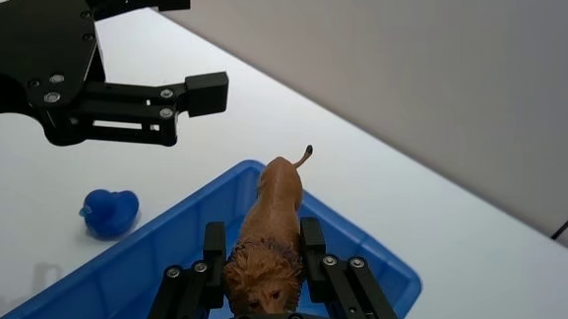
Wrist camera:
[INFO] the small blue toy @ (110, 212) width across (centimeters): 5
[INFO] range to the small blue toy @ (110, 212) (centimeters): 35
